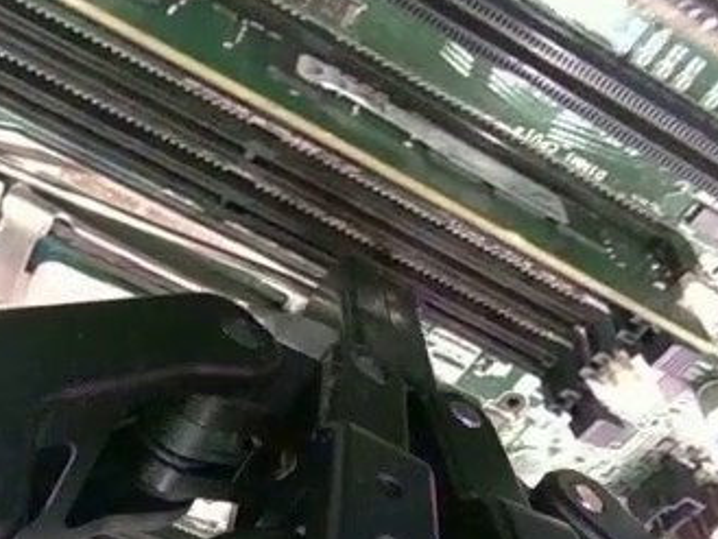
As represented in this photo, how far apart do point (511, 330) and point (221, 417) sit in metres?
0.079

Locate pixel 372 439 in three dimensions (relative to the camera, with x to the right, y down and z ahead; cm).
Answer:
(0.1, 2.0, 10.0)

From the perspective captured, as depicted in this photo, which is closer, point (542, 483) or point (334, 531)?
point (334, 531)

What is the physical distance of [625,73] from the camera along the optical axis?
13.9cm

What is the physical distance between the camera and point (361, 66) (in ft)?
0.468

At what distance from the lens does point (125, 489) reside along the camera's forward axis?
0.105m

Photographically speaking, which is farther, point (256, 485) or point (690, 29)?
point (690, 29)

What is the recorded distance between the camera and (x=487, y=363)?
18.0 cm

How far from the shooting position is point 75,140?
6.05 inches

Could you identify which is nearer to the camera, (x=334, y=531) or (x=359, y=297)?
(x=334, y=531)

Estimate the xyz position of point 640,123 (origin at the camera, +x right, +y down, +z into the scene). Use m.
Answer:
(0.044, -0.023, 0.141)

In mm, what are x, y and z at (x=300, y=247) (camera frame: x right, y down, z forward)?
(-11, -4, 164)

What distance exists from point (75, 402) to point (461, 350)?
0.104 m

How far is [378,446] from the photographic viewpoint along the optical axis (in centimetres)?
9.9

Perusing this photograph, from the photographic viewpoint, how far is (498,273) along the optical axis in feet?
0.535

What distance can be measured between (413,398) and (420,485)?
3.3cm

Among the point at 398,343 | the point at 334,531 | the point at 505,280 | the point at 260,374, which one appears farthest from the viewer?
the point at 505,280

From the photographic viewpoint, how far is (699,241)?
6.39 inches

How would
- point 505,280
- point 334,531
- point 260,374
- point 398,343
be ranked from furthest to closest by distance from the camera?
point 505,280 > point 398,343 > point 260,374 > point 334,531

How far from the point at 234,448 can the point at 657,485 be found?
117mm

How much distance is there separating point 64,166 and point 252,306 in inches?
1.73

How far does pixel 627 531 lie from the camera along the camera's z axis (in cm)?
11.7

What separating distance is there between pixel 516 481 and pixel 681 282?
0.051m
